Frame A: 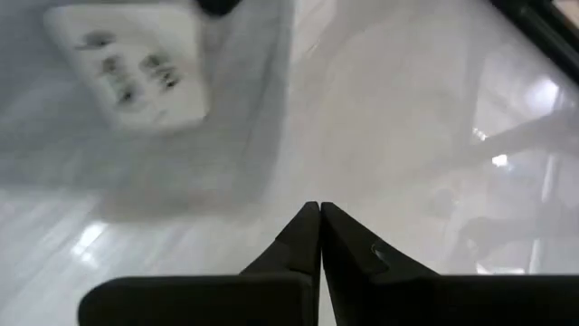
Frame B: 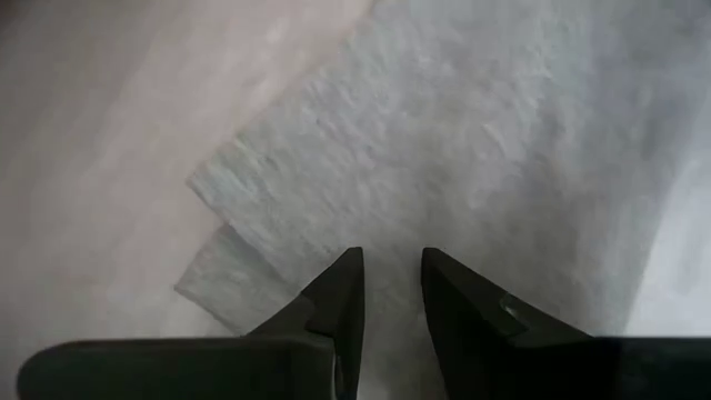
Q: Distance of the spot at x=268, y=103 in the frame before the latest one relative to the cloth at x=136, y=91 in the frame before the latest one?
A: 3.6 inches.
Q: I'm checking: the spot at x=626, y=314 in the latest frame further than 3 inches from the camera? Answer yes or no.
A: Yes.
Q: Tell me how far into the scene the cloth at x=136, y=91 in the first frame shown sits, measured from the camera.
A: 7.7 inches.
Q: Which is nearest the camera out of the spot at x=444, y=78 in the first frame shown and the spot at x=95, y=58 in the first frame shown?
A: The spot at x=95, y=58 in the first frame shown.
